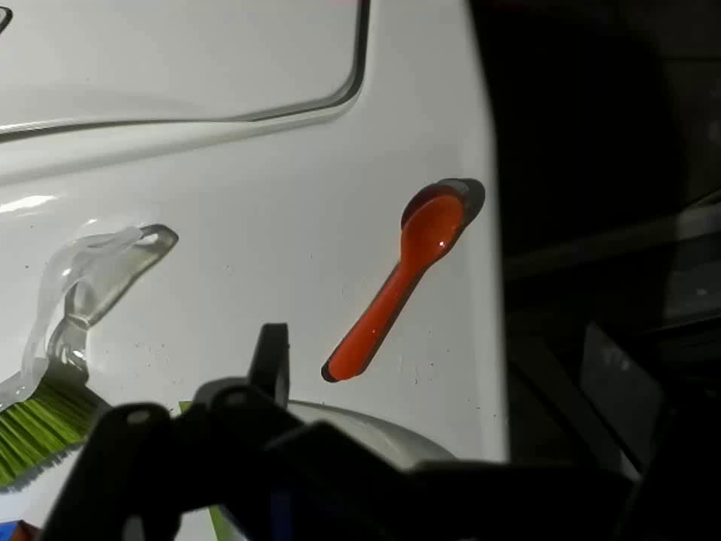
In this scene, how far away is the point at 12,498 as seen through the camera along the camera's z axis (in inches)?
17.90

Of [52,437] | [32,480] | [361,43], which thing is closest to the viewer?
[361,43]

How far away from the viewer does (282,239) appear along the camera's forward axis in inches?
14.66

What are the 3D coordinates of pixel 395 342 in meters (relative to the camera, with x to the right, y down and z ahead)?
(0.026, 0.054, 0.415)

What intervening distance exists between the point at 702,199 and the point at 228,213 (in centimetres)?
123.8

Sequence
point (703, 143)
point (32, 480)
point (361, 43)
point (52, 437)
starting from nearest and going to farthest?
point (361, 43)
point (52, 437)
point (32, 480)
point (703, 143)

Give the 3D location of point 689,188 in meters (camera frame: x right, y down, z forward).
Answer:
(0.717, -0.180, 1.243)

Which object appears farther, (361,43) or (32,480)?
(32,480)

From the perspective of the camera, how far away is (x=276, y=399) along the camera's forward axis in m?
0.12

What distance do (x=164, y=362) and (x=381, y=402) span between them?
0.17 m

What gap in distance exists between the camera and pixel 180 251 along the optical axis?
369 mm

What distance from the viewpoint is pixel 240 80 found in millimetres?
343

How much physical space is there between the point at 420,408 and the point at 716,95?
1.10 m

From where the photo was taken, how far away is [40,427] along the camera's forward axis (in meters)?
0.38

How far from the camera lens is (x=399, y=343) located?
416 millimetres

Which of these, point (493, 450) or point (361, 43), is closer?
point (361, 43)

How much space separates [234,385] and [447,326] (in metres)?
0.31

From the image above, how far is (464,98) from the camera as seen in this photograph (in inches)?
13.61

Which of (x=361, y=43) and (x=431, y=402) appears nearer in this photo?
(x=361, y=43)

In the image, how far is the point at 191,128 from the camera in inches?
13.64

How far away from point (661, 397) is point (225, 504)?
0.10m

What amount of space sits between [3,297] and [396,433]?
1.013 feet

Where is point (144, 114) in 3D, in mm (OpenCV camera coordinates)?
(-138, -100, 347)
